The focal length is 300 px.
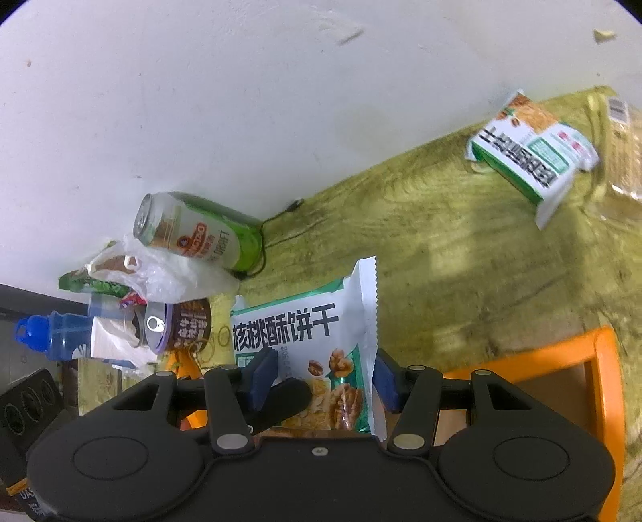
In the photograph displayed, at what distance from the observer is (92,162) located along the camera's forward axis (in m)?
0.237

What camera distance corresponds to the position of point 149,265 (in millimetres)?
344

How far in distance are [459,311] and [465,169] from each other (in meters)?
0.131

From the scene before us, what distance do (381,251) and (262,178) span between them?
0.514 ft

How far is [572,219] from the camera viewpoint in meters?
0.170

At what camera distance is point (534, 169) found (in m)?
0.168

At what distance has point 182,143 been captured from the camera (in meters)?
0.250

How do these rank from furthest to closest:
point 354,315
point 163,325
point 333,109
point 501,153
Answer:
point 163,325 → point 333,109 → point 501,153 → point 354,315

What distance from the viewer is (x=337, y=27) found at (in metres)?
0.155

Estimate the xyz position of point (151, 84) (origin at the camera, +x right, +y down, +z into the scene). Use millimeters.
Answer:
(-136, -162, 175)

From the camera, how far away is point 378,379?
0.110m

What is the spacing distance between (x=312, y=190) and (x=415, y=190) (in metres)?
0.132

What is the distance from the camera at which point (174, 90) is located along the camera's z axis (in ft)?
0.618

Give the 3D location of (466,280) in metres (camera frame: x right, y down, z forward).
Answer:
(0.122, -0.003, 0.226)

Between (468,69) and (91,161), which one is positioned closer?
(468,69)

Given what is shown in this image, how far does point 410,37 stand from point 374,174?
0.161 m

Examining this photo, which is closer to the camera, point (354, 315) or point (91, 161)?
point (354, 315)

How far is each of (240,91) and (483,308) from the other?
26.4 centimetres

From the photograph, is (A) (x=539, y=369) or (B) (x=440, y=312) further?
(B) (x=440, y=312)

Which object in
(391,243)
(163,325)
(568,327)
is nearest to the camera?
(568,327)

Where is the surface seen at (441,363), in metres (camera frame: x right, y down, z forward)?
(0.102, 0.065, 0.226)

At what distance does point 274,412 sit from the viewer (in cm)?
11.9

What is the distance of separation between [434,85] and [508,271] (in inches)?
6.71
